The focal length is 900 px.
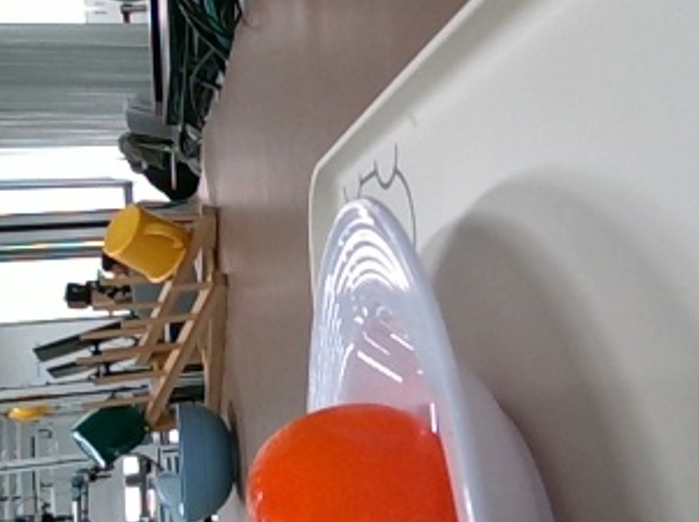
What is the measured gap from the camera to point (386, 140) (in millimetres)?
333

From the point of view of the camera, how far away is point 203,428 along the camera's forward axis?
100.7cm

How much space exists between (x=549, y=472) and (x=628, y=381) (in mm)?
47

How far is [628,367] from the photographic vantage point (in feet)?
0.572

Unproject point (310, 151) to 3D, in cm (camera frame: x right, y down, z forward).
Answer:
(-2.1, -6.2, 51.9)

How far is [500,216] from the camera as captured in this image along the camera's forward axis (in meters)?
0.234

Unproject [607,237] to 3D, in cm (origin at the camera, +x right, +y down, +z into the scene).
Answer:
(5.3, -0.5, 18.0)

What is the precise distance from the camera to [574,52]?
0.620 ft

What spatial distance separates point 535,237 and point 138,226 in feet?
2.861

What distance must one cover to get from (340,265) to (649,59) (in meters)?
0.133

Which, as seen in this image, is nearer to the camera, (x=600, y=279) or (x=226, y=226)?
(x=600, y=279)

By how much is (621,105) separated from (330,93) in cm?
29.7

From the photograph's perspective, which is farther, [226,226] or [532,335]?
[226,226]

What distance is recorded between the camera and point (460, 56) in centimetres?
24.5

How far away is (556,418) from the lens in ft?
0.684

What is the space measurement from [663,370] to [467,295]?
10.2cm

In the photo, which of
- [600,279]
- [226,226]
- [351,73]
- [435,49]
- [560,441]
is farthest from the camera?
[226,226]

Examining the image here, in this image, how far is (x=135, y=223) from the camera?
3.423 ft

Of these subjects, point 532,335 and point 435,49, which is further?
point 435,49

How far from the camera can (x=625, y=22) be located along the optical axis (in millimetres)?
168

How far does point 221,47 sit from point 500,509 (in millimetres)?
773

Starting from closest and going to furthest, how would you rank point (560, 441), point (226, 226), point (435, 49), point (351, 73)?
1. point (560, 441)
2. point (435, 49)
3. point (351, 73)
4. point (226, 226)

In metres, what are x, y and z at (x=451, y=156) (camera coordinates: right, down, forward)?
(0.031, -0.031, 0.268)
